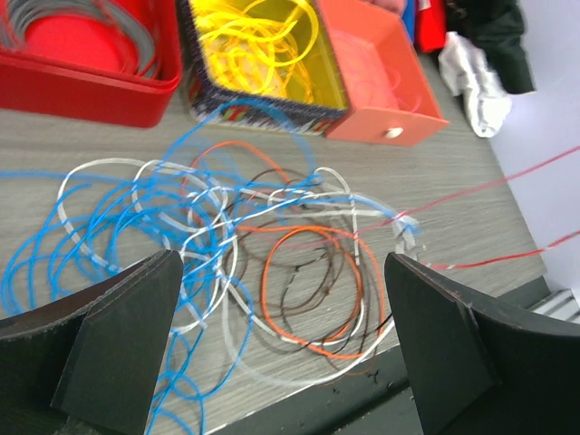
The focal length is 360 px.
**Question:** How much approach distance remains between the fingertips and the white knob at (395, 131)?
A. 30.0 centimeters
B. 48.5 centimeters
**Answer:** A. 30.0 centimeters

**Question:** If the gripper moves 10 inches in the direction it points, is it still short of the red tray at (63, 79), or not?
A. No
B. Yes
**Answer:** A. No

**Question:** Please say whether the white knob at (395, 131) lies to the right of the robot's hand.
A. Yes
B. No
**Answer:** A. Yes

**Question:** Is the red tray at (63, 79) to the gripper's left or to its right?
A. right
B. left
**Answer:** B. left

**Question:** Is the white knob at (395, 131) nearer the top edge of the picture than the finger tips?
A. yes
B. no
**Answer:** A. yes

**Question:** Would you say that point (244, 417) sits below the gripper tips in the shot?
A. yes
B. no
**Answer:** A. yes

